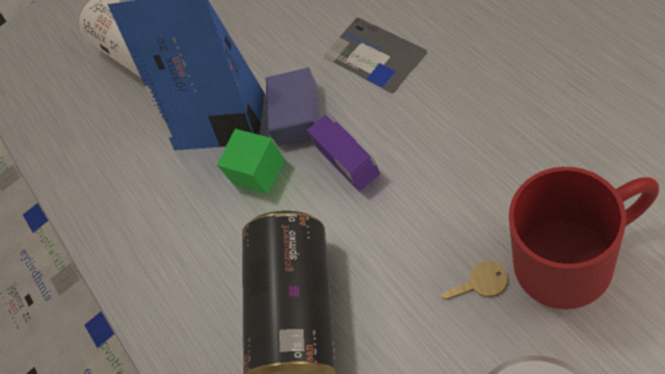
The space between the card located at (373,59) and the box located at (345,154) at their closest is 56mm.
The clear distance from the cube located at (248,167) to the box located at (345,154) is 30mm.
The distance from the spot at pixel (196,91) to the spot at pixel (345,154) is 146mm.
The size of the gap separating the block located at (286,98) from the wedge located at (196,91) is 10mm.
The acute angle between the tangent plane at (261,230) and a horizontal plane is 13 degrees.
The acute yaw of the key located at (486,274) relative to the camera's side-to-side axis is 36 degrees.
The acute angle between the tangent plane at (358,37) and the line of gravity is 90 degrees.
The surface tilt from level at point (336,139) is 0 degrees.
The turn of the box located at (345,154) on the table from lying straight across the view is 52 degrees.
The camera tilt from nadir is 31 degrees.
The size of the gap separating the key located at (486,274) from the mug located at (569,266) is 6mm.
